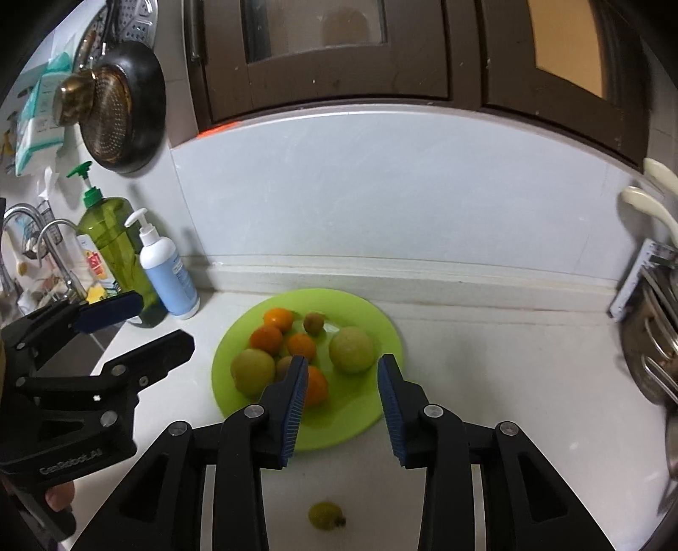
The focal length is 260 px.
Input: the camera and the spot at <314, 103> less than 18 inches apart? Return a boolean.
Output: true
Input: What is the distance between the camera and the spot at <543, 187>, in inches? A rough figure will do. Say it as you would aloud.
Output: nine inches
Input: Is the spot at <482, 454> nearer to the camera than the spot at <400, 255>, or the other way round?
Output: the spot at <482, 454>
Input: camera to the spot at <193, 417> distance pls
Answer in inches. A rough figure will do. Say it as you would aloud.
Output: nine inches
Input: Where along the depth axis is the spot at <229, 138>, counting from the camera, in inches? A rough figure will do. Say it as you would aloud.
Output: ten inches
